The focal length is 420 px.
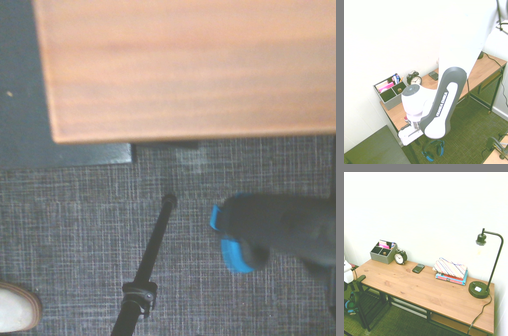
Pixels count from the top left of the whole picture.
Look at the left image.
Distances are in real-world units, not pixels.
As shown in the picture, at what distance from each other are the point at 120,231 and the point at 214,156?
248 millimetres

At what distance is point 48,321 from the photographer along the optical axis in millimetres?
916

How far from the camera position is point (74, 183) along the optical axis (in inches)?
35.00

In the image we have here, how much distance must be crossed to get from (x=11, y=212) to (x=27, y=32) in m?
0.57

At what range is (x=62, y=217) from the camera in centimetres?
89.6

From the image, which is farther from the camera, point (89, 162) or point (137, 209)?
point (137, 209)

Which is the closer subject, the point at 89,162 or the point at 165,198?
the point at 89,162

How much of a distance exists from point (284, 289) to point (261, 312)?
0.07 m

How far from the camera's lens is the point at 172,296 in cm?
86.4

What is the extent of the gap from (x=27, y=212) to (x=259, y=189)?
0.48 metres

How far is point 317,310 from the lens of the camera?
0.82 metres

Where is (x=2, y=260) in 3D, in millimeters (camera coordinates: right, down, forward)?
(-345, 194, 918)

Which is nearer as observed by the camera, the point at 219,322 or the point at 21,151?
the point at 21,151

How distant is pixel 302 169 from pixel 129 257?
394mm

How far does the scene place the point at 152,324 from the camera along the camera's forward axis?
874 millimetres

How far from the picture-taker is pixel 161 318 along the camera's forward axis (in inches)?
34.27

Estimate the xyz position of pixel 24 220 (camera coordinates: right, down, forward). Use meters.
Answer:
(-0.298, 0.110, 0.907)

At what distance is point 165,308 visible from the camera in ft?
2.85

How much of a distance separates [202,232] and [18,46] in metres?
0.54

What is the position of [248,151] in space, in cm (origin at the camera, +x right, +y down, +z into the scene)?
(15.9, -3.3, 83.3)

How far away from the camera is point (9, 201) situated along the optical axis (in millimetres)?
908
